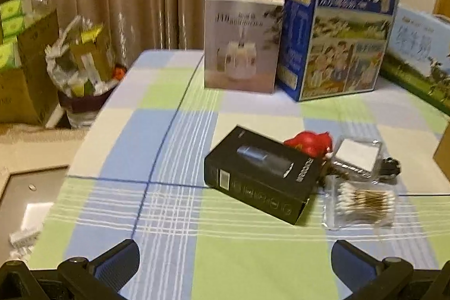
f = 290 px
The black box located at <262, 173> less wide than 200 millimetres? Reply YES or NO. YES
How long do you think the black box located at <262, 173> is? 126 millimetres
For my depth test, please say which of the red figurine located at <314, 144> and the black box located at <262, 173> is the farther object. the red figurine
